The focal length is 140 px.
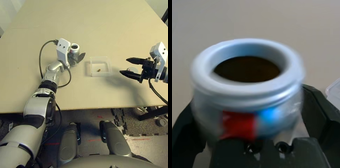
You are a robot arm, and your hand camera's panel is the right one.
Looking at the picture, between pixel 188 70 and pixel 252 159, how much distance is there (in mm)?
188

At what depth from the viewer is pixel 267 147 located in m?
0.060

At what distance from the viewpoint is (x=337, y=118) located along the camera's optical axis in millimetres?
75

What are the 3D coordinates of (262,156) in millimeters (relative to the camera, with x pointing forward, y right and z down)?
(57, 3, 30)

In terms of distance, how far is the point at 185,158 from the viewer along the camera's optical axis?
0.074m

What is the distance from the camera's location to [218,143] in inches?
2.43

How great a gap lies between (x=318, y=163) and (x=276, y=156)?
16 mm

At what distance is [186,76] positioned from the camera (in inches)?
7.78

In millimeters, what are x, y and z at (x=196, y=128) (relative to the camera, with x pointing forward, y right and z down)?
(81, -36, 27)

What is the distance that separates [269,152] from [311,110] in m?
0.047

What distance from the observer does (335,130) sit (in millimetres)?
75

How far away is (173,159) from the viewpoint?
6.3cm

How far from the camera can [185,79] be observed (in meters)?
0.194

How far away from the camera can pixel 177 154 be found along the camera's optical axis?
66 millimetres

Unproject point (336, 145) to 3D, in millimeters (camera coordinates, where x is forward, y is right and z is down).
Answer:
(74, 42, 32)
